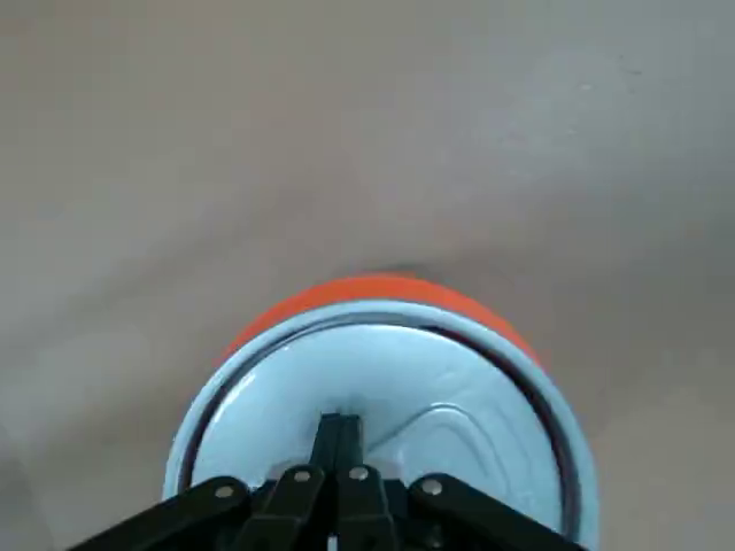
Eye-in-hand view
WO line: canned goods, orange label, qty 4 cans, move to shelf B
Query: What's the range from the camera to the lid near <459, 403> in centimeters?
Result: 15.9
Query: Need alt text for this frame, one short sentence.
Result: A black gripper is positioned over the round, shiny top of an orange-sided can.
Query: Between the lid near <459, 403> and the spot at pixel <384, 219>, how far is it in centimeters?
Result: 23.0
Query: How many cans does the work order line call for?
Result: The work order calls for 4 cans.
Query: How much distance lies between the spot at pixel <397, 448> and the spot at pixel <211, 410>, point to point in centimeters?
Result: 7.0
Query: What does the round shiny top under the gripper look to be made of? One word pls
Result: Metal
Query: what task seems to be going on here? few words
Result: Gripping or reaching for a can
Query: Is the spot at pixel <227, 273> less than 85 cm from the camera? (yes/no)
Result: yes
